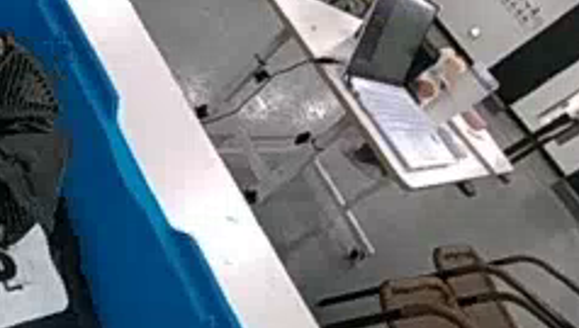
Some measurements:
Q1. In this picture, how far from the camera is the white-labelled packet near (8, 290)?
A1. 22.9cm.

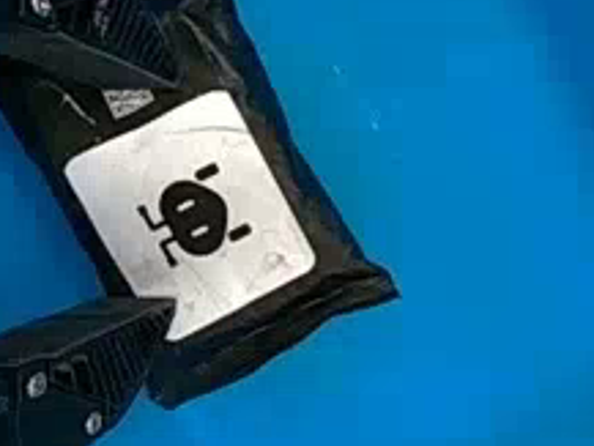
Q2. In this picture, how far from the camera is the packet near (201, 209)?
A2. 18.7cm.

